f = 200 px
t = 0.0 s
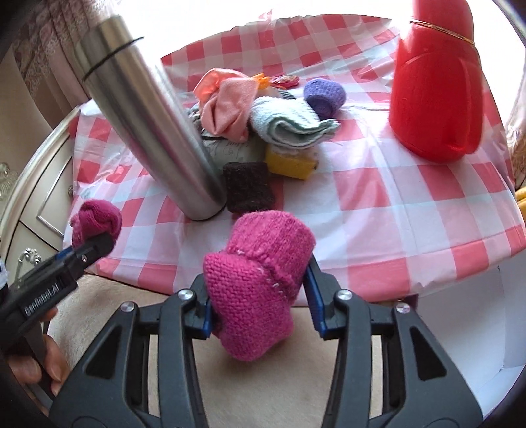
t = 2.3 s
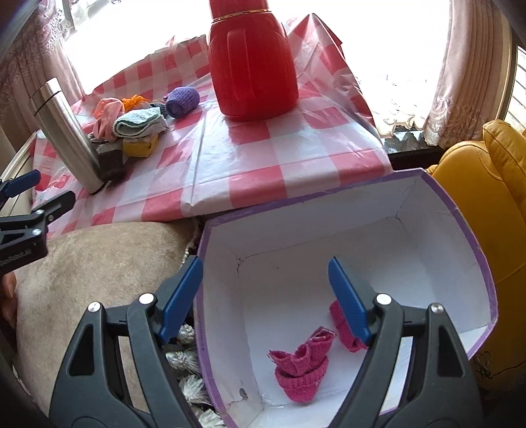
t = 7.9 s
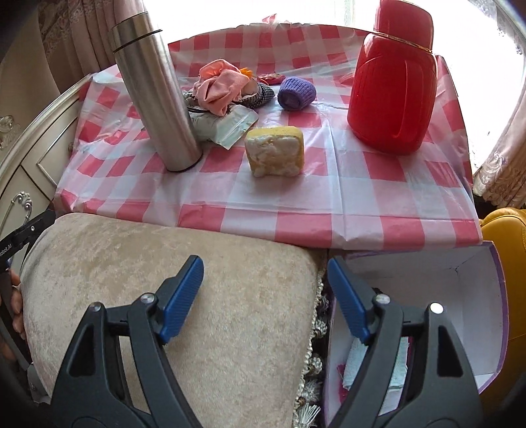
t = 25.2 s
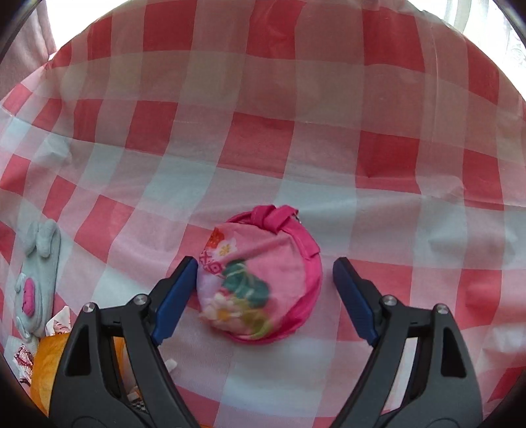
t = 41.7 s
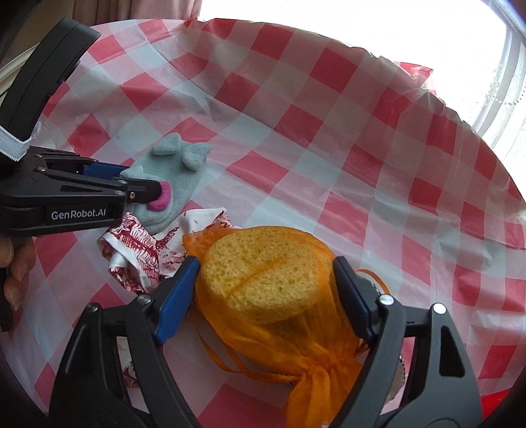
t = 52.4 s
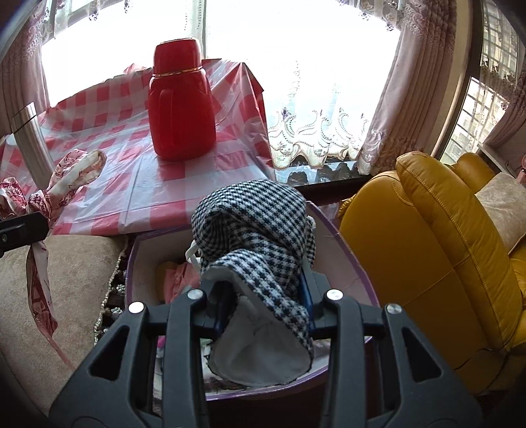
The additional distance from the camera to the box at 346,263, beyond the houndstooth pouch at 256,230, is 18.5 cm.
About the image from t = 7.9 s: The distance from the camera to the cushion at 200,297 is 11.2 cm.
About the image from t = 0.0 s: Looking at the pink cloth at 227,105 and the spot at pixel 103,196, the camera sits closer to the pink cloth at 227,105.
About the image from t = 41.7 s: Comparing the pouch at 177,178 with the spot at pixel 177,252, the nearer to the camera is the spot at pixel 177,252.
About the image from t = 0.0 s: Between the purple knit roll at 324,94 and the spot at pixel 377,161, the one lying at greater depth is the purple knit roll at 324,94.
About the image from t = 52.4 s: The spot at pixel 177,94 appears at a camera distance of 26.5 cm.
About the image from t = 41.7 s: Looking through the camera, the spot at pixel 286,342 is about 8.2 cm away.
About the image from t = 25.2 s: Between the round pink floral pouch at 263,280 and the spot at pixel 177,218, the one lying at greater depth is the spot at pixel 177,218.
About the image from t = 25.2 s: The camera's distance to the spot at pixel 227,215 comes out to 13.9 cm.
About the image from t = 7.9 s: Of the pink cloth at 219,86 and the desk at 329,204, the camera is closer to the desk.
